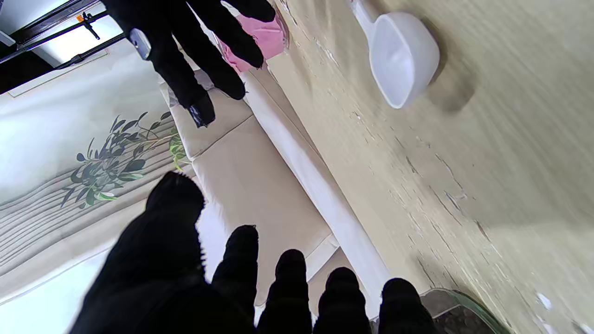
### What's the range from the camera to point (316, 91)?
40.4 centimetres

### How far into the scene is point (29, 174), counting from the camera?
73.5 centimetres

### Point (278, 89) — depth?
73.4 centimetres

